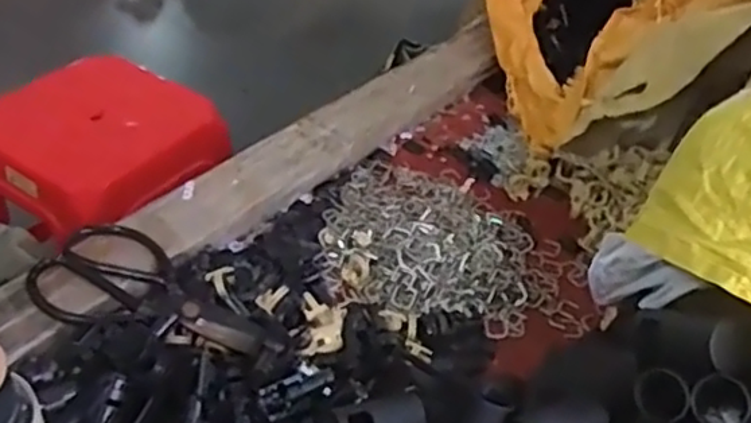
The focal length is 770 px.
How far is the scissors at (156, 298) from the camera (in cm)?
57.6
